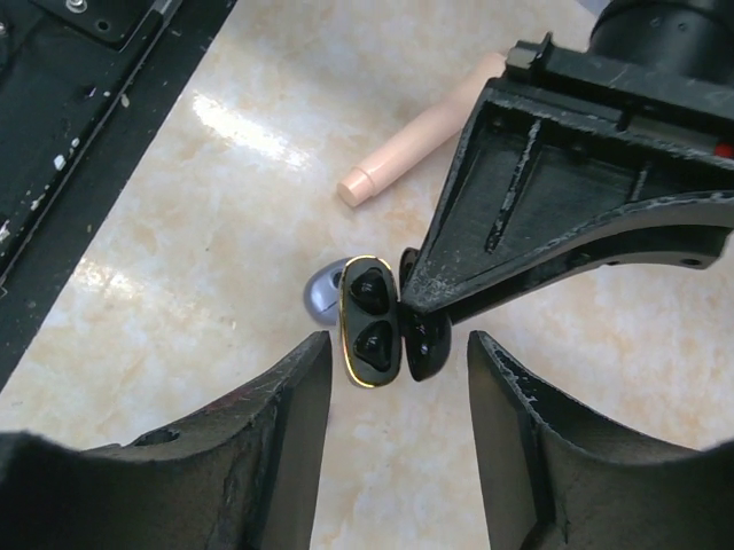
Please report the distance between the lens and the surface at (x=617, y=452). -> Around 6.4 centimetres
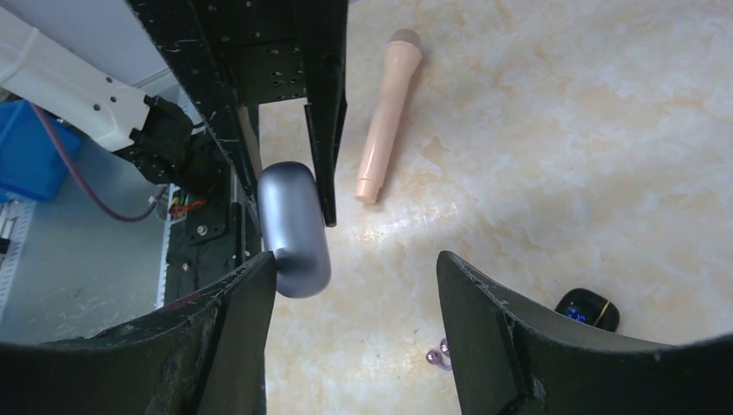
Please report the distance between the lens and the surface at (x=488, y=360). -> Around 9.0 centimetres
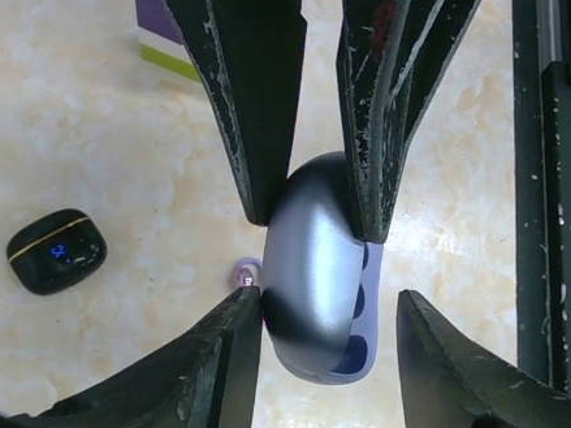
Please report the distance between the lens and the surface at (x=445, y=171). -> Around 43.4 centimetres
